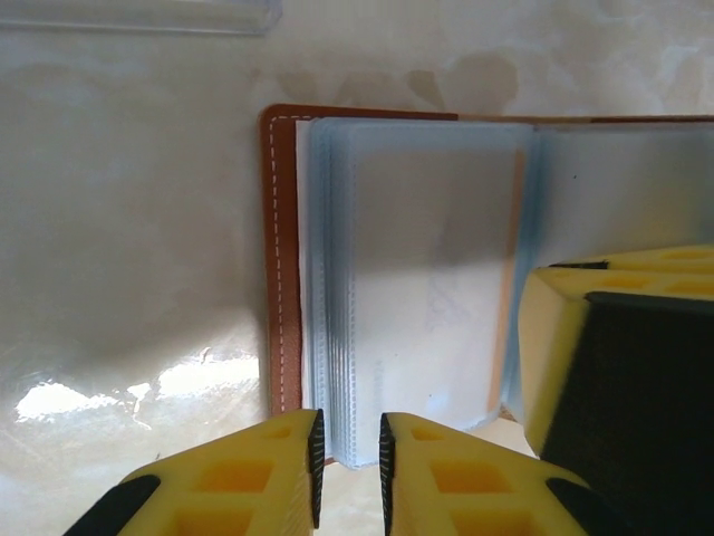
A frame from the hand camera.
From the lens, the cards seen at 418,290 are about 0.12m away.
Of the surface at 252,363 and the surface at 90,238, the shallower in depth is the surface at 90,238.
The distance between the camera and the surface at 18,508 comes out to 0.10m.
